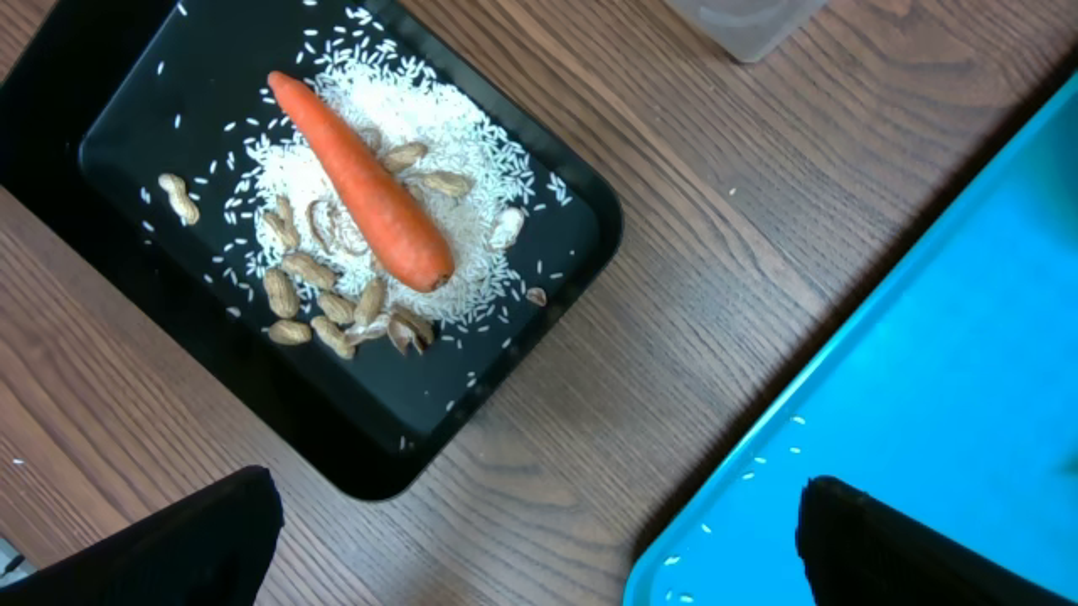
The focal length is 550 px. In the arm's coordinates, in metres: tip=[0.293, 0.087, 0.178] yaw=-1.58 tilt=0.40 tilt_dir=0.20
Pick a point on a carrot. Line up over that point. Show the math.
Carrot: at (410, 246)
Spot straight below the gripper: (570, 350)
Gap right in the picture ≈ -0.069 m
Gap up in the picture ≈ 0.049 m
Picture right, in the arm's axes = (cos(yaw), sin(yaw)) = (cos(-1.58), sin(-1.58)) = (-0.009, -1.000)
Picture up, in the arm's axes = (-sin(yaw), cos(yaw)) = (1.000, -0.009)
Move = gap right * picture right + gap up * picture up = -0.069 * (-0.009, -1.000) + 0.049 * (1.000, -0.009) = (0.050, 0.069) m
Goal = tip + move = (0.293, 0.087) + (0.050, 0.069) = (0.343, 0.156) m
Length of the move = sqrt(0.050^2 + 0.069^2) = 0.085 m
Lined up before moving (within 0.02 m)? 0.085 >= 0.02, so no
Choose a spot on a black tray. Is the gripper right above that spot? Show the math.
Black tray: at (91, 140)
Spot straight below the gripper: (570, 350)
Gap right in the picture ≈ -0.256 m
Gap up in the picture ≈ 0.107 m
Picture right, in the arm's axes = (cos(yaw), sin(yaw)) = (cos(-1.58), sin(-1.58)) = (-0.009, -1.000)
Picture up, in the arm's axes = (-sin(yaw), cos(yaw)) = (1.000, -0.009)
Move = gap right * picture right + gap up * picture up = -0.256 * (-0.009, -1.000) + 0.107 * (1.000, -0.009) = (0.109, 0.255) m
Goal = tip + move = (0.293, 0.087) + (0.109, 0.255) = (0.402, 0.342) m
Length of the move = sqrt(0.109^2 + 0.255^2) = 0.277 m
Lined up (within 0.02 m)? 0.277 >= 0.02, so no
